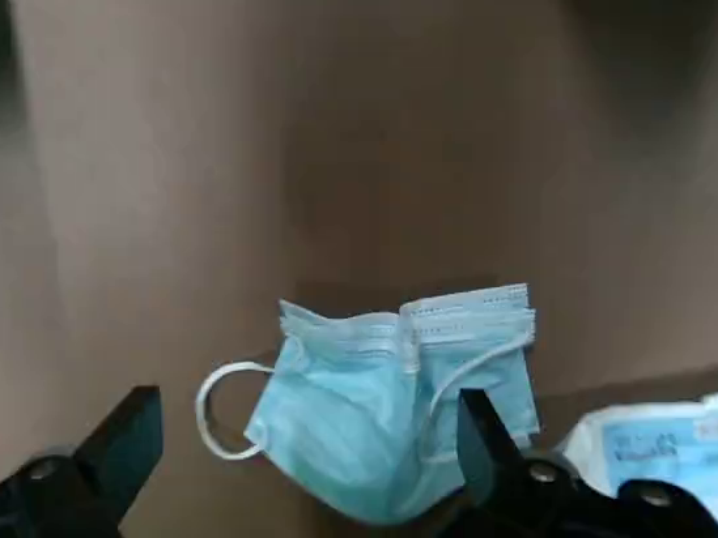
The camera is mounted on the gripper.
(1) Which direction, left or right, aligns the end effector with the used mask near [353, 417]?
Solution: Right, judging by the image.
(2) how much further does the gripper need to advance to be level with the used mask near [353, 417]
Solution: Close to 2.8 in.
